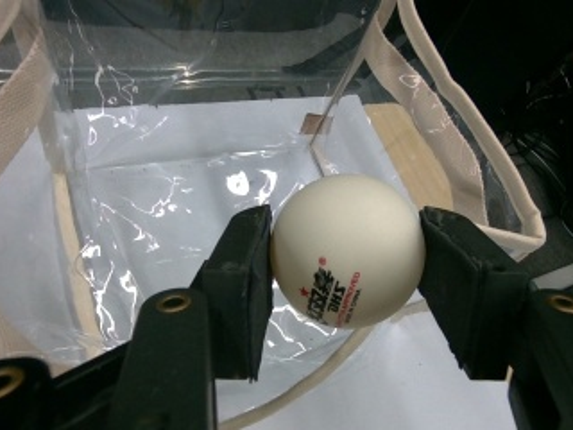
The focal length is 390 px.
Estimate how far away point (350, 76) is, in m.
0.325
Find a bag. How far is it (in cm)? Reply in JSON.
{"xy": [149, 129], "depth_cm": 36.7}
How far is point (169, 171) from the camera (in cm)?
35.8
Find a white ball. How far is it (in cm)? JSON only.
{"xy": [348, 249], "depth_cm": 7.3}
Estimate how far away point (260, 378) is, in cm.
29.9
